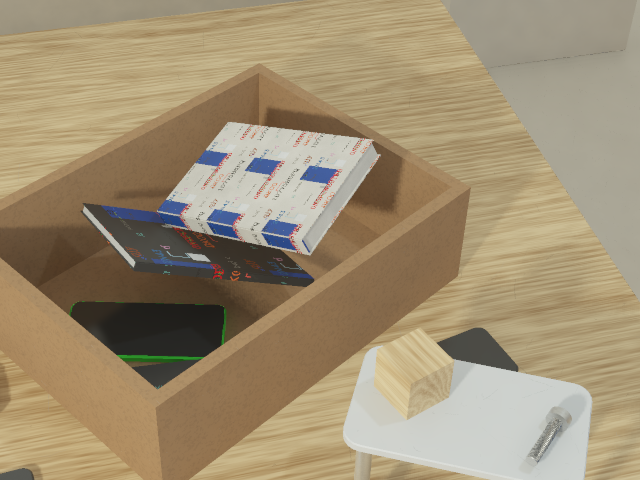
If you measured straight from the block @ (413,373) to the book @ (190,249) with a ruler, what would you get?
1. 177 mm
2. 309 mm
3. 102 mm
2. 309 mm

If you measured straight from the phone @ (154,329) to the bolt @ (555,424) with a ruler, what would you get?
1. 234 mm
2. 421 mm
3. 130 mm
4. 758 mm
2. 421 mm

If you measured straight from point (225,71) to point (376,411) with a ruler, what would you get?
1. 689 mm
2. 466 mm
1. 689 mm

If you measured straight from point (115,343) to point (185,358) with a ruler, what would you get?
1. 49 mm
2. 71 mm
2. 71 mm

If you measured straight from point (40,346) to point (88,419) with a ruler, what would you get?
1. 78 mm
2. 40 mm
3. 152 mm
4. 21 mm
1. 78 mm

